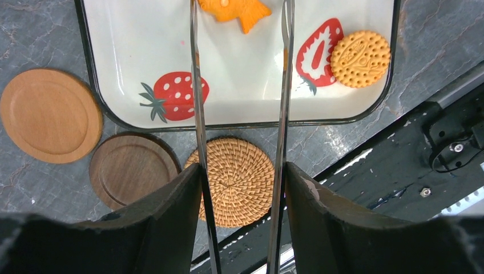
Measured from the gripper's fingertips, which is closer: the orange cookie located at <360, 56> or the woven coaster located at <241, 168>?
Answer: The woven coaster
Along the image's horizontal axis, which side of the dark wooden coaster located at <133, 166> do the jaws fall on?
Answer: Right
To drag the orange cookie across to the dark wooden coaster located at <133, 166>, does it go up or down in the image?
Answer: Down
